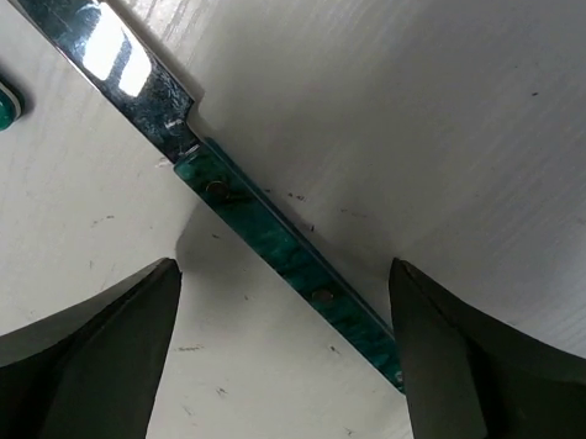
In this photo, does the surface at (466, 197) lie less than 0.2 m from the point the shot was taken from?
a. No b. Yes
Answer: b
Depth of the surface at (499, 99) from the viewer?
a. 0.060 m b. 0.116 m
Answer: b
Could you estimate how far the surface at (511, 144) is from the camera?
a. 0.122 m b. 0.212 m c. 0.070 m
Answer: a
Tell me which of the surface at (15, 22) and the surface at (360, 374) sits nearer to the lens.
a. the surface at (15, 22) b. the surface at (360, 374)
Answer: a
How far away does the surface at (130, 20) sit from the point where this was shot?
a. 0.530 m b. 0.244 m c. 0.112 m
Answer: c
